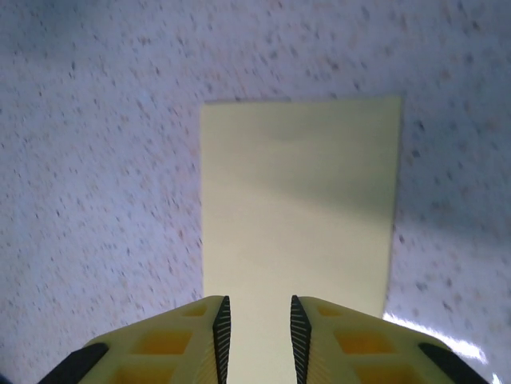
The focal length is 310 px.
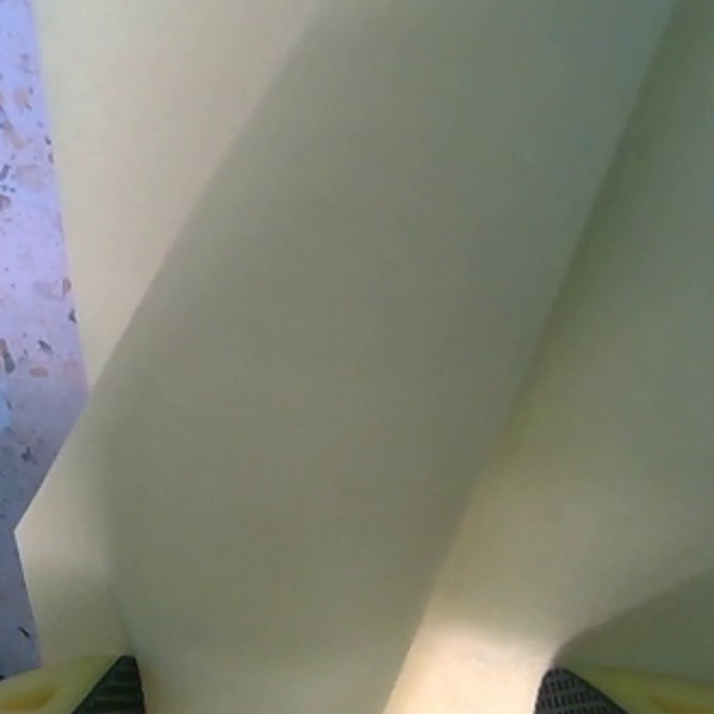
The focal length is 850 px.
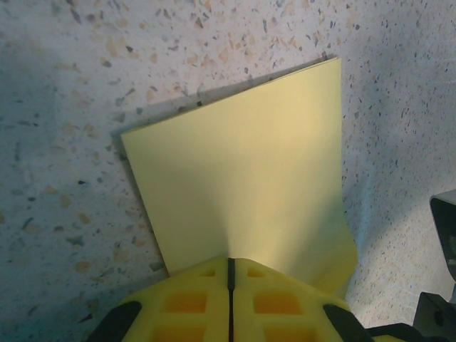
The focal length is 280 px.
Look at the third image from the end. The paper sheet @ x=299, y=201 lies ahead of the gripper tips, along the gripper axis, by 6.2cm.
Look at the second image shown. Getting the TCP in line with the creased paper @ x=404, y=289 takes 0.4cm to the right and 4.6cm up.
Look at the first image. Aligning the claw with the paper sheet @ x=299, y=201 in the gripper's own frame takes 1.8cm to the right and 0.5cm up.
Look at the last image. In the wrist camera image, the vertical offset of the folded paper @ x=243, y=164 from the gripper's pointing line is 3.4cm up.
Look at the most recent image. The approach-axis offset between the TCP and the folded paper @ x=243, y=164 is 1.4cm.
